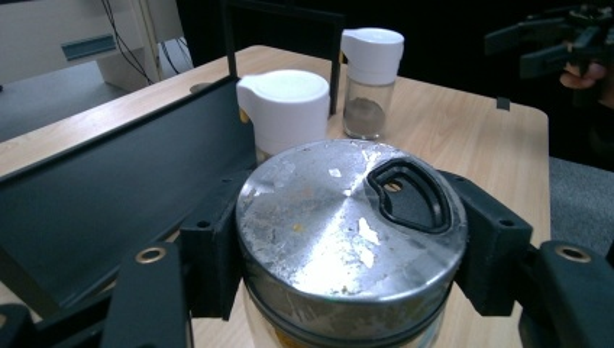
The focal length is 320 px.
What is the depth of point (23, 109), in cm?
174.0
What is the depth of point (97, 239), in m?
0.28
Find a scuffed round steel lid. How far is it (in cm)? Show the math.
Location: (348, 224)
Opposite edges: (239, 243), (467, 243)
Span in pixels = 467 − 239 = 228 px
Actual span ≈ 5.1 cm
Depth = focal length × actual span ÷ span in pixels = 320 × 5.1 ÷ 228 = 7.2 cm
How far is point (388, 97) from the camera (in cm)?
40.2
